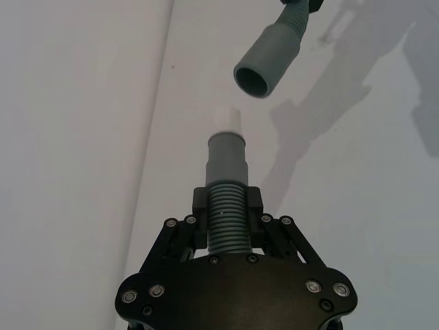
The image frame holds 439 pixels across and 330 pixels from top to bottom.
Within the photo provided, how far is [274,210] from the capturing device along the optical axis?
0.24 m

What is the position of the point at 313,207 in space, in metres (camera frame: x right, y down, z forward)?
(0.080, 0.035, 0.228)

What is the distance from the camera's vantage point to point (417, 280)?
171 mm

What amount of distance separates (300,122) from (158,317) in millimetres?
242

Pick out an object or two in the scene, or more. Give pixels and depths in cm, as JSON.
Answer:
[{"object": "dark grey pipe", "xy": [226, 220], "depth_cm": 15.0}]

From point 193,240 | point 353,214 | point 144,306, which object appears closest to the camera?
point 144,306

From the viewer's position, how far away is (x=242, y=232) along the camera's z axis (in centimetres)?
14.8

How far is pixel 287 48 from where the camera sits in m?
0.17

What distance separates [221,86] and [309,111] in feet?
0.48

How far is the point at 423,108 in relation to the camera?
22.8cm

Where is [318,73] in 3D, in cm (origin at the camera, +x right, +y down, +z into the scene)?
(11.5, -10.7, 30.9)

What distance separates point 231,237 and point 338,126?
6.96 inches

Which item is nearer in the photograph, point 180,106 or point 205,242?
point 205,242

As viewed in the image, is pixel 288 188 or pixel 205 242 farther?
pixel 288 188

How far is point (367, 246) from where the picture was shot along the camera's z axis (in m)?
0.19

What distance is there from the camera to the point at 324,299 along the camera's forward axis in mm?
99

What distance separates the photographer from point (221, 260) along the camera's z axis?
4.47 inches

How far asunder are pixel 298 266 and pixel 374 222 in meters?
0.12
